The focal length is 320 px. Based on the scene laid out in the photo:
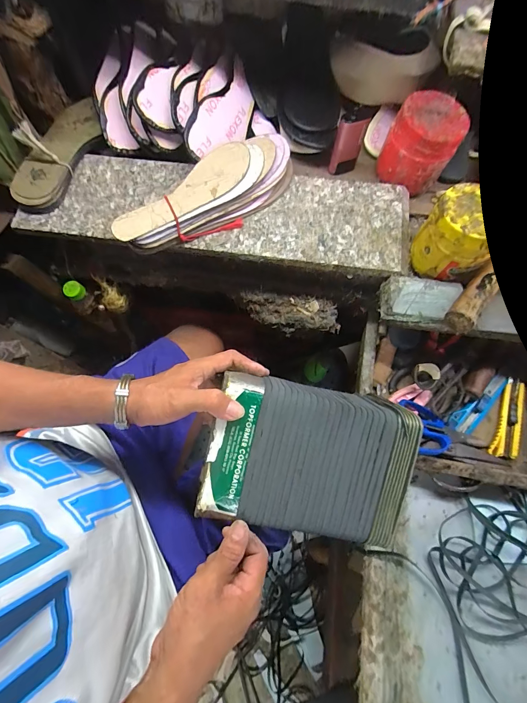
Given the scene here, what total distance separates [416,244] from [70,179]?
0.533 m

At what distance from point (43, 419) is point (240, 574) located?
0.838ft

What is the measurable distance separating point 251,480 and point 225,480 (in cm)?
2.8

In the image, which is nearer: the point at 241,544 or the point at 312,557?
the point at 241,544

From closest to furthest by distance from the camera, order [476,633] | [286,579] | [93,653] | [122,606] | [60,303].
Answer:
[93,653], [122,606], [476,633], [60,303], [286,579]

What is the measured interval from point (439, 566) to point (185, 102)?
2.533 ft

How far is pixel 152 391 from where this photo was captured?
336mm

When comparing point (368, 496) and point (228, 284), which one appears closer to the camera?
point (368, 496)

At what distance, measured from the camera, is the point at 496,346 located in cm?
53.2

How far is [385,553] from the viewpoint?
478mm

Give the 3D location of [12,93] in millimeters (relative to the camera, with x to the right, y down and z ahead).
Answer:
(-359, -368, 458)

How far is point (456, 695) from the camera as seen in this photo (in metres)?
0.432

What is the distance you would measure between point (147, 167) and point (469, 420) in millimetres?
657

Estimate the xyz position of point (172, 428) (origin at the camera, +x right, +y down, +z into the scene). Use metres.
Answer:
(-0.177, 0.150, 0.625)

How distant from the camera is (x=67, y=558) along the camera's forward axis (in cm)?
26.1

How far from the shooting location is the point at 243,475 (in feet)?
1.103

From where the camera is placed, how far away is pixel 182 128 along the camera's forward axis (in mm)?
463

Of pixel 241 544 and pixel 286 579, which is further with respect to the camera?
pixel 286 579

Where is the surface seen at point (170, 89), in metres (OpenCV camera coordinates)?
(-0.135, -0.380, 0.464)

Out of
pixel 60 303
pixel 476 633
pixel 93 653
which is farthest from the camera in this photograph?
pixel 60 303

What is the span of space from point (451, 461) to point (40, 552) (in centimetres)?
50.8

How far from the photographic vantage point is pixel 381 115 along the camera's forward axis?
53.8 centimetres

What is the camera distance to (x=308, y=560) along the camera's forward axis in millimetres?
863
